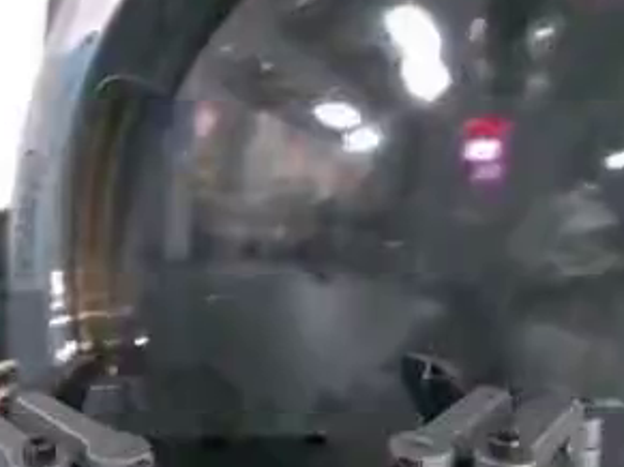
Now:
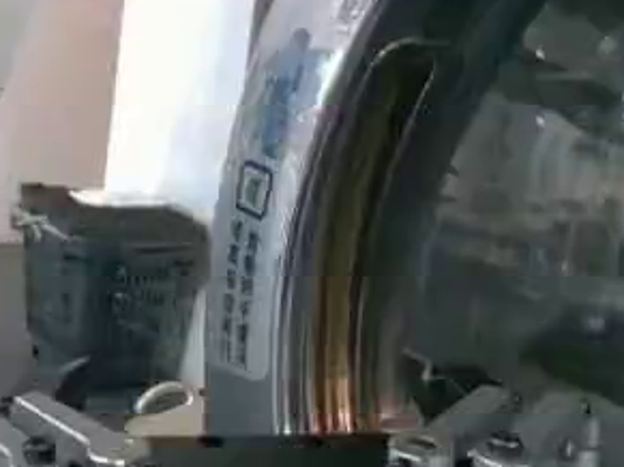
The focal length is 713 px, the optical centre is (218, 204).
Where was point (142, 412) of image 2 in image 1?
out of view
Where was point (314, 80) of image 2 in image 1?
[60, 101]
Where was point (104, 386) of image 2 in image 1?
out of view
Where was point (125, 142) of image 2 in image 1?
out of view
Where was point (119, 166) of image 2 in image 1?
out of view
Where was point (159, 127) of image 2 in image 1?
out of view
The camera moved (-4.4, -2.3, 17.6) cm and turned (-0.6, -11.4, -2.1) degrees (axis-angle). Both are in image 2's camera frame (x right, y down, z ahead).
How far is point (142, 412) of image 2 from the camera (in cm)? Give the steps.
In image 1: out of view, so can't triangulate
Depth: about 99.4 cm
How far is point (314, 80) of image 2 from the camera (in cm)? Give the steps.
In image 1: (60, 101)
Lens distortion: small
Corrected for the turn = (60, 101) rotated by (0.6, 11.4, 2.1) degrees = (208, 93)
Shift in x = 208 - 314 = -106 px
Pixels from centre = 208 - 218 = -10 px
Depth = (focal length * move right - pixels from centre * move ahead) / shift = (713 * (-4.4) - (-10) * 17.6) / (-106) = (-3137.2 - (-176)) / (-106) = -2961.2 / (-106) = 27.9 cm
